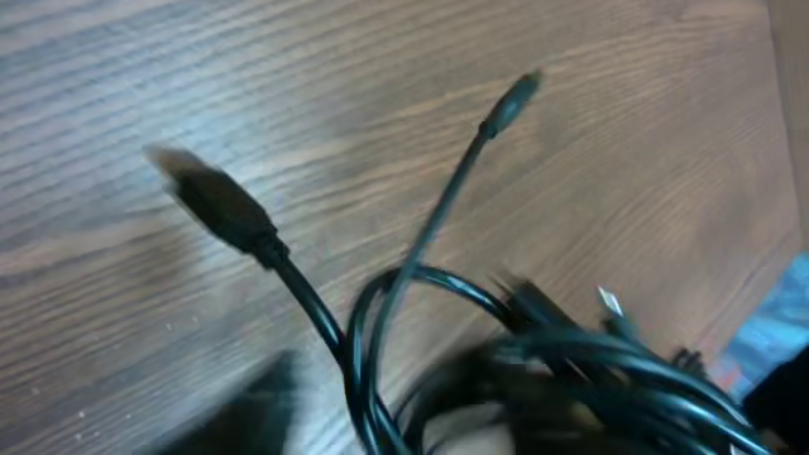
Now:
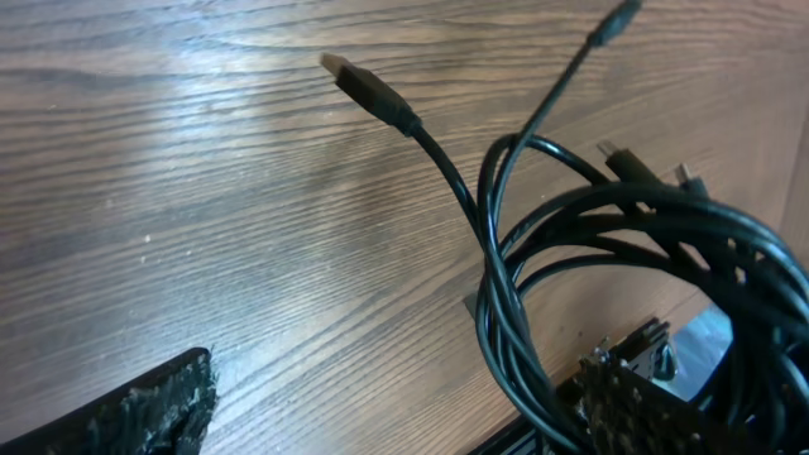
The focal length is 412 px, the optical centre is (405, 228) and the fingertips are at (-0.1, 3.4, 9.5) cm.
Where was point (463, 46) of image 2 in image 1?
[374, 146]
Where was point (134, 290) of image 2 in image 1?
out of view
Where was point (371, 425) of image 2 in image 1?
out of view
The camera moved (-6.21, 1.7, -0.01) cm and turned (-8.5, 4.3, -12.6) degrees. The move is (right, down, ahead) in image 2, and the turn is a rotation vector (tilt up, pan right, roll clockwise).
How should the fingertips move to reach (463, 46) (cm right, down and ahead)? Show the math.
In image 1: (374, 146)
Lens distortion: small
With the camera's turn undone = (374, 146) rotated by (8.5, -4.3, 12.6) degrees = (367, 71)
Parallax in x = 367 - 463 = -96 px
Pixels from centre = 367 - 405 = -38 px
Depth = (focal length * move right - pixels from centre * move ahead) / parallax = (412 * (-6.21) - (-38) * (-0.01)) / (-96) = (-2558.52 - 0.38) / (-96) = -2558.9 / (-96) = 26.7 cm
Right of the camera = (x - centre x) * depth / focal length = (463 - 405) * 26.7 / 412 = 3.8 cm
Down from the camera = (y - centre y) * depth / focal length = (46 - 228) * 26.7 / 412 = -11.8 cm
Offset = (right, down, depth) - fingertips = (3.8, -11.8, 26.7) - (-0.1, 3.4, 9.5) = (3.9, -15.2, 17.2) cm
If I closed now, would that point be between the fingertips? no
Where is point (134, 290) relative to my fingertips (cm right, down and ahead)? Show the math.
In image 1: out of view, so can't triangulate
Estimated depth: about 19.9 cm
Right of the camera: about -13.3 cm
Down from the camera: about 3.0 cm
Offset = (right, down, depth) - fingertips = (-13.3, 3.0, 19.9) - (-0.1, 3.4, 9.5) = (-13.2, -0.4, 10.4) cm
If I closed now, would that point be between the fingertips? no
